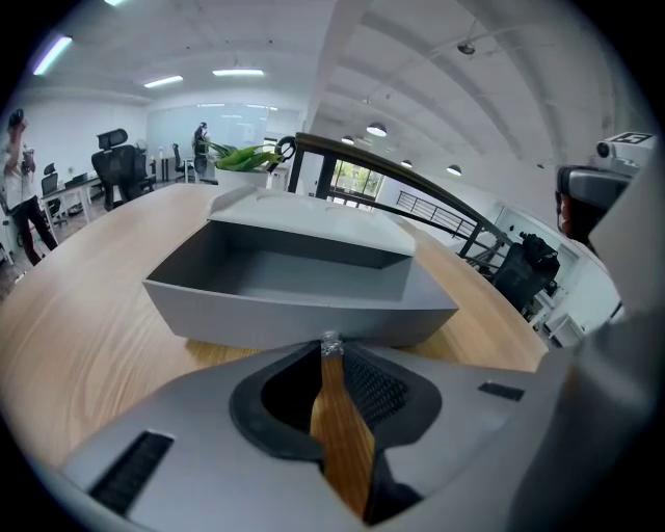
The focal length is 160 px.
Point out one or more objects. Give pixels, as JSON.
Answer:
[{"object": "small clear knob", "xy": [330, 342]}]

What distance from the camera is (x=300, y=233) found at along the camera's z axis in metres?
0.156

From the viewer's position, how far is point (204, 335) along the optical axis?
10.2cm

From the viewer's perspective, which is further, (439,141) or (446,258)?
(439,141)

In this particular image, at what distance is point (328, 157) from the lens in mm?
660

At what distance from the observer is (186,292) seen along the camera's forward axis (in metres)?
0.081

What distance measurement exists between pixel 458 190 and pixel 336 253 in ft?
23.611

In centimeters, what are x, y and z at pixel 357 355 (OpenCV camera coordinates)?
(1.5, 5.2, 8.2)

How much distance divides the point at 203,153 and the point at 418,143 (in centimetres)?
666.4

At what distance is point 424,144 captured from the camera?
4.412m

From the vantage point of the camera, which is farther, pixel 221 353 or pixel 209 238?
pixel 209 238

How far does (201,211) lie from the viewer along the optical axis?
0.290 m

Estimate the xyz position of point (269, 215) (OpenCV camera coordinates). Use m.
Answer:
(-0.067, -0.055, 0.161)

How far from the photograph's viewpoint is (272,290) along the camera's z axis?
6.08 inches

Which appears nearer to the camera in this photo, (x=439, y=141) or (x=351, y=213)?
(x=351, y=213)

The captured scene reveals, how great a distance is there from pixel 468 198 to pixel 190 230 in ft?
23.631

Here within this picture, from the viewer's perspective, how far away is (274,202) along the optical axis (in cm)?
20.7

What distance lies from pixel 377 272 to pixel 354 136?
6471 mm
